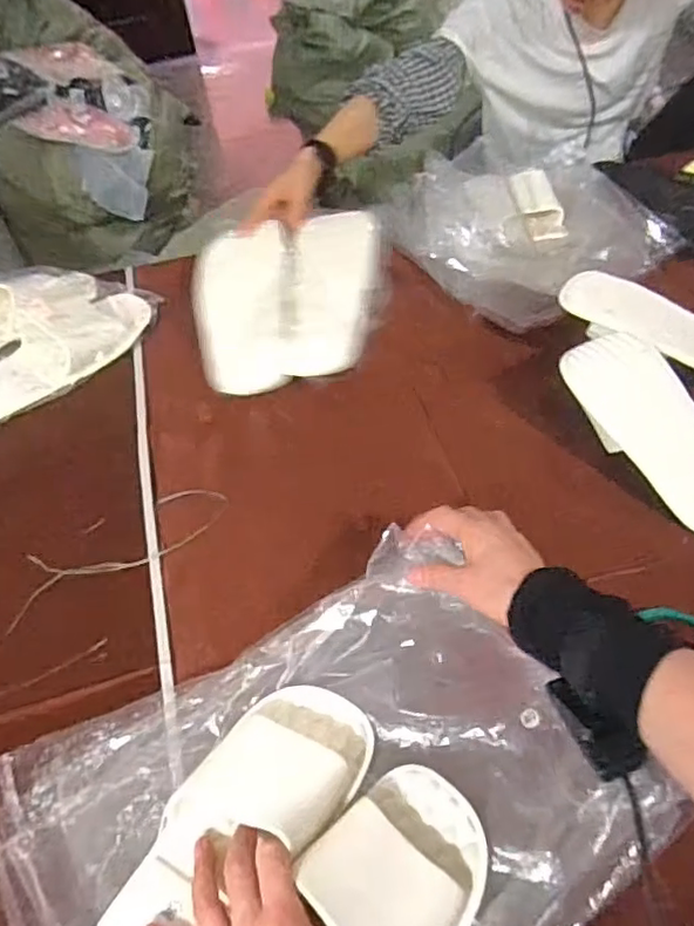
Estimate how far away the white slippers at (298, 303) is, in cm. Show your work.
Edges: (192, 300), (377, 300)
Physical size ≈ 23.1 cm
Size in the image = 377 − 192 = 185 px
Focal length ≈ 680 px
Distance from the camera = focal length × physical size ÷ size in the image = 680 × 23.1 ÷ 185 = 84.9 cm
